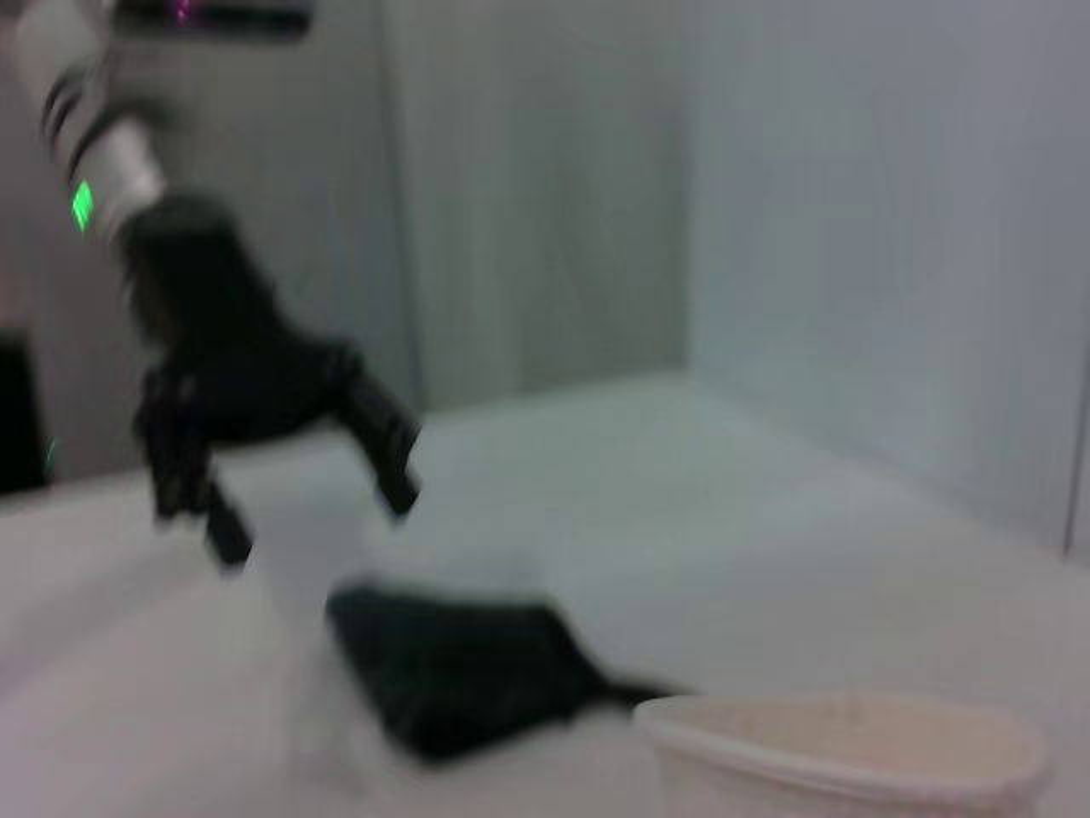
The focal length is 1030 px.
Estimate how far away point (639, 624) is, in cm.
49.9
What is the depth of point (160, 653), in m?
0.50
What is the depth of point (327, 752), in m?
0.42
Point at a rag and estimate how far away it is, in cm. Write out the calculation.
Location: (458, 665)
Endpoints: (485, 747), (503, 603)
Span in the image = √((503 − 485)² + (747 − 603)²) = 145 px
Real span ≈ 5.9 cm
Distance from the camera = focal length × real span ÷ span in the image = 1030 × 5.9 ÷ 145 = 41.9 cm
